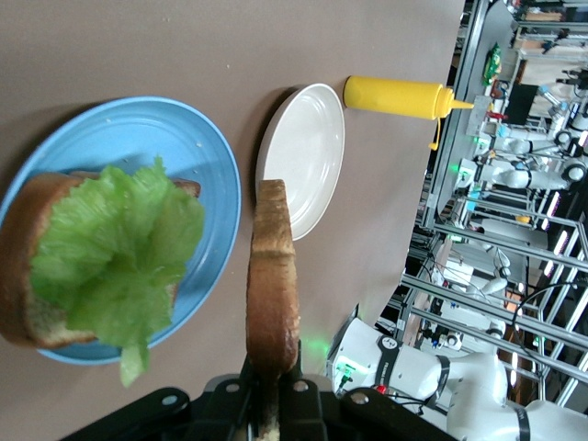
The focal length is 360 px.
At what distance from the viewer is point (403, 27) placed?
68.7 centimetres

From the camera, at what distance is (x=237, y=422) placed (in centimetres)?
9.6

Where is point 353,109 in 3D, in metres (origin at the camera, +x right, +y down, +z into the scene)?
(0.093, -0.190, 0.590)

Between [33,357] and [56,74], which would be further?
[33,357]

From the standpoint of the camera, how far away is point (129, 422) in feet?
0.324

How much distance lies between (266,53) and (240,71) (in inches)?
1.78

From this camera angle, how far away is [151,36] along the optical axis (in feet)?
0.829

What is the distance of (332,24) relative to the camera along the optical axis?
1.501ft

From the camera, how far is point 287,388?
0.117 metres

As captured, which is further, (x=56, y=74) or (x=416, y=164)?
(x=416, y=164)

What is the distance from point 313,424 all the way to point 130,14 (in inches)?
10.50

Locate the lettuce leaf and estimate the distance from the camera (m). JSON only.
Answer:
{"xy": [115, 254], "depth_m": 0.225}

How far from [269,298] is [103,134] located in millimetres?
183

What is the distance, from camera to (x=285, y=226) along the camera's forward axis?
0.154 metres

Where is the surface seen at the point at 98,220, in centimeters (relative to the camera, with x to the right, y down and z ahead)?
(-11.8, -0.2, 21.2)

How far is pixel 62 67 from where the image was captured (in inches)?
8.26

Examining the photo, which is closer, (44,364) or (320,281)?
(44,364)

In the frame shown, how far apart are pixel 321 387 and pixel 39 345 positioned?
17.8 centimetres
